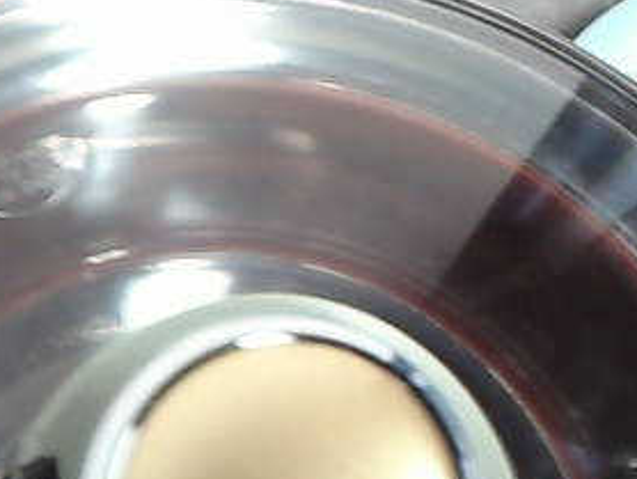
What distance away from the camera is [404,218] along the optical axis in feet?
0.735

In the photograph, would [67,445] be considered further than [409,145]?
No

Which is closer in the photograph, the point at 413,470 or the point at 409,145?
the point at 413,470

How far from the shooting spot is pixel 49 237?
8.54 inches

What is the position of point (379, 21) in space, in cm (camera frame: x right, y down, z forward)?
(1.2, -4.4, 21.0)

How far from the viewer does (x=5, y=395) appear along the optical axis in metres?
0.223

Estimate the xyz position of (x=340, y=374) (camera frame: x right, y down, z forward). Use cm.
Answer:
(0.2, 1.5, 11.8)

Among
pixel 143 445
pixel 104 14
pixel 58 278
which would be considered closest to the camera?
pixel 143 445

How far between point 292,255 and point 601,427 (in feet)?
0.250

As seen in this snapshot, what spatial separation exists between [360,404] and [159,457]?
0.023 m

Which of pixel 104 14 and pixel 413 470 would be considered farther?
pixel 104 14

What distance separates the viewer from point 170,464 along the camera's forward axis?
0.367 ft

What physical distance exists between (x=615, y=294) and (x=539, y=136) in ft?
0.117

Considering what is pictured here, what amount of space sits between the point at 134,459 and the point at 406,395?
0.103ft

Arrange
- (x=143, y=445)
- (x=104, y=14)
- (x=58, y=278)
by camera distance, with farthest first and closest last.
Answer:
(x=58, y=278), (x=104, y=14), (x=143, y=445)

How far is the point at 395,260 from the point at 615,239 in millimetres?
48

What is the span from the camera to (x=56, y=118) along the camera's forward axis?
0.670 feet

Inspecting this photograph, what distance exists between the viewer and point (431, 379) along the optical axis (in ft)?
0.405

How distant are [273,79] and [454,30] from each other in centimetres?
3.7

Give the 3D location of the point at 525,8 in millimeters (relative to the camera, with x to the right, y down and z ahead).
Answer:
(78, -87, 392)

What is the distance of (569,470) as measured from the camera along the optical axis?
0.225 m

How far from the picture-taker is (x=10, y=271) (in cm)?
21.6

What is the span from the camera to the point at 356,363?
0.119 meters
